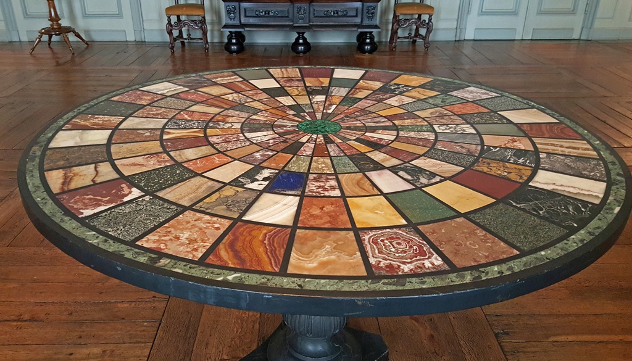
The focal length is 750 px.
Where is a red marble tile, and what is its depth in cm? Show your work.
Position in the image: (466, 242)
Edge pixels: (418, 227), (517, 253)
Apparent span = √((517 - 418)² + (253 - 227)²) = 102 px
Physical span ≈ 15.9 cm
Depth = focal length × physical span / apparent span = 750 × 15.9 / 102 = 116.9 cm
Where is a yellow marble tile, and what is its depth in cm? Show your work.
Position in the image: (458, 196)
Edge pixels: (423, 188), (495, 201)
Apparent span = √((495 - 423)² + (201 - 188)²) = 73 px
Physical span ≈ 12.5 cm
Depth = focal length × physical span / apparent span = 750 × 12.5 / 73 = 128.4 cm
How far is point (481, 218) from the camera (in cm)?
122.8
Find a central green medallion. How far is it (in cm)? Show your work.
Position in the image: (319, 126)
Edge pixels: (297, 126), (340, 127)
Apparent span = √((340 - 297)² + (127 - 126)²) = 43 px
Physical span ≈ 9.4 cm
Depth = focal length × physical span / apparent span = 750 × 9.4 / 43 = 164.0 cm
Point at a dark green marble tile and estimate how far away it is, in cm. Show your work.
Position in the image: (518, 226)
Edge pixels: (469, 215), (561, 235)
Apparent span = √((561 - 469)² + (235 - 215)²) = 94 px
Physical span ≈ 15.2 cm
Depth = focal length × physical span / apparent span = 750 × 15.2 / 94 = 121.3 cm
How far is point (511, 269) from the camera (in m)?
1.104
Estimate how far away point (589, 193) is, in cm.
132.8
